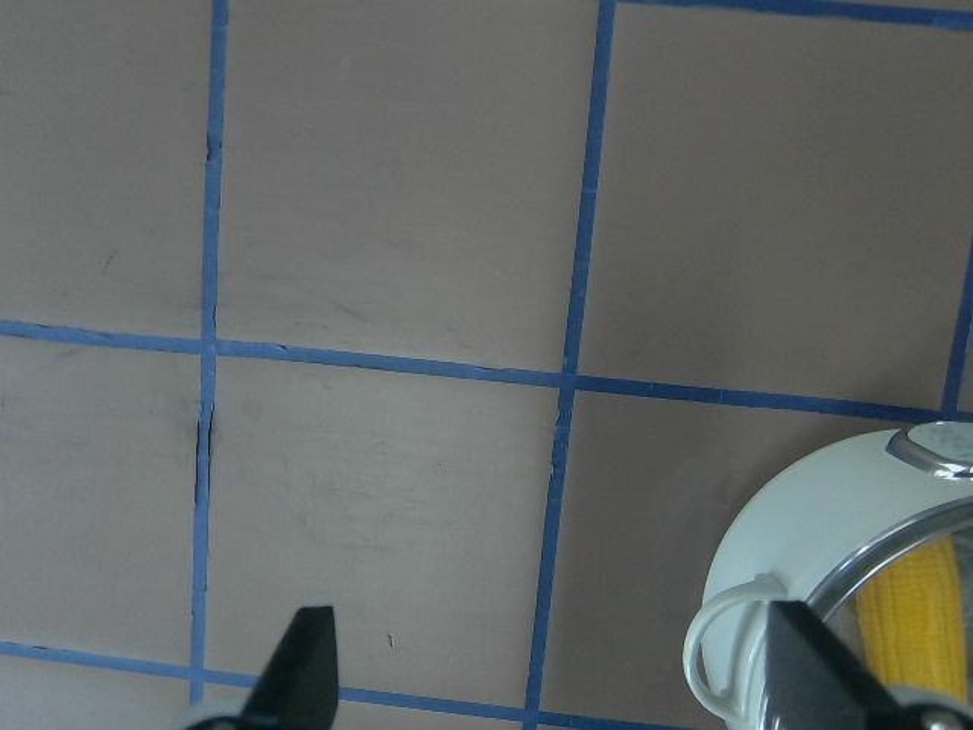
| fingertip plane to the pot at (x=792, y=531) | 205 mm |
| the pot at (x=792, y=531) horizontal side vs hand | Right |
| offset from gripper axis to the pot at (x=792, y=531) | Right by 146 mm; down by 51 mm |
